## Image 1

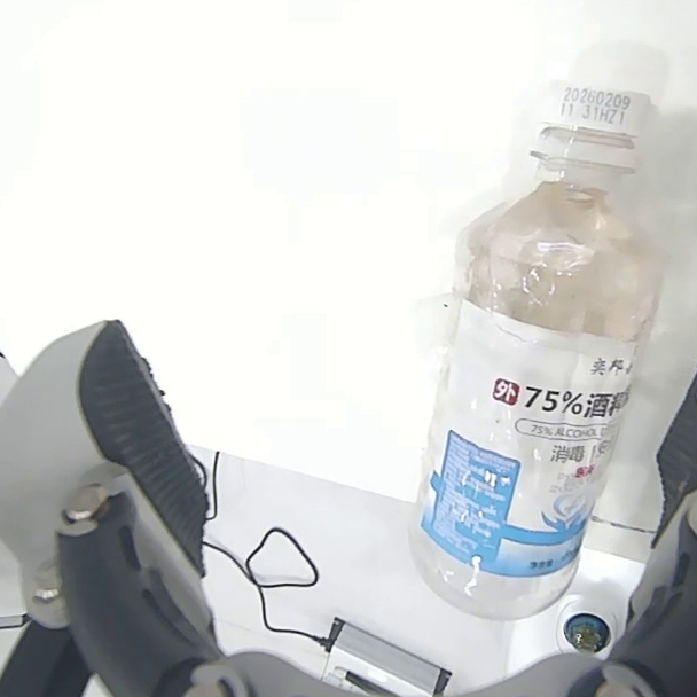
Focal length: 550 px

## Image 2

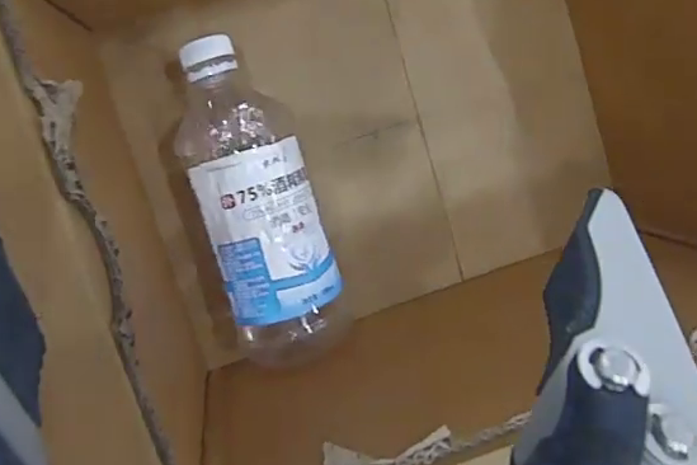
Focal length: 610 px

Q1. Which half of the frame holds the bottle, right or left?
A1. Left

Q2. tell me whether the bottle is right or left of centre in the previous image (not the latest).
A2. Right

